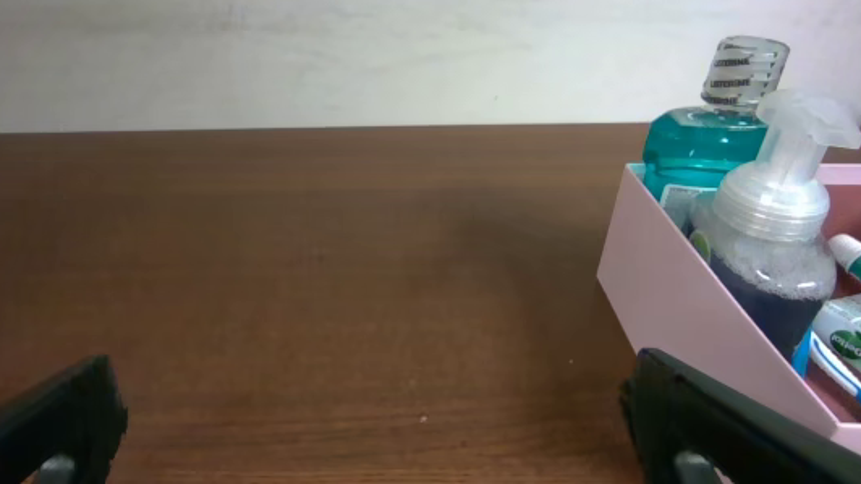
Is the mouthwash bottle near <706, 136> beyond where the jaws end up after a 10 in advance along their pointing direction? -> no
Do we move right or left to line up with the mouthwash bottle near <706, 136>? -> right
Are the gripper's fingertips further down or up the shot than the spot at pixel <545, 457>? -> up
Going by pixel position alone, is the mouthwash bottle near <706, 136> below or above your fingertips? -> above
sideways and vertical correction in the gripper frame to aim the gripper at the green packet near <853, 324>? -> right: 27.3 cm, then down: 12.7 cm
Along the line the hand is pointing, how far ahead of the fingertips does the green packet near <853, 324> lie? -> approx. 16.5 cm
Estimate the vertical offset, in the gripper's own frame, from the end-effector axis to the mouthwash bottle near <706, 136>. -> down: 2.7 cm
